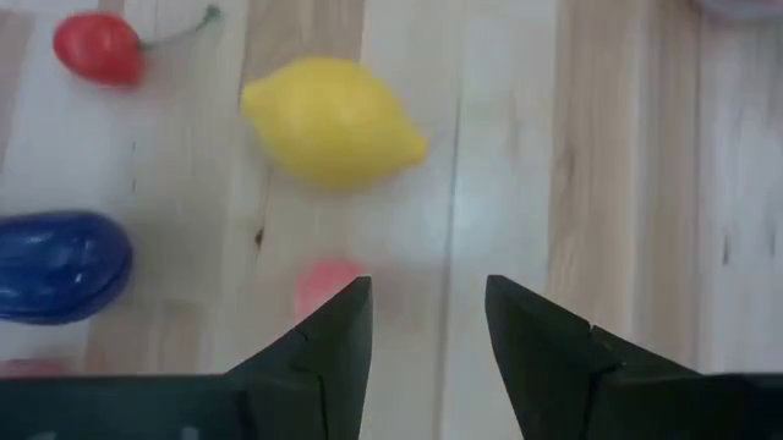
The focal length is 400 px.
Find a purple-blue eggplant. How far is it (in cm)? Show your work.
Position in the image: (55, 264)
Edge pixels: (66, 212), (66, 323)
Apparent span = 323 - 212 = 111 px
Physical span ≈ 3.4 cm
Depth = focal length * physical span / apparent span = 400 * 3.4 / 111 = 12.3 cm
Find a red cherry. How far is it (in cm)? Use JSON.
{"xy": [99, 45], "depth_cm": 12.8}
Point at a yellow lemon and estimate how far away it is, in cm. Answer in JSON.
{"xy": [333, 120], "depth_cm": 12.1}
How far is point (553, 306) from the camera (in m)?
0.084
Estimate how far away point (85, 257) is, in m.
0.118
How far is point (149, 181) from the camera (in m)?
0.147
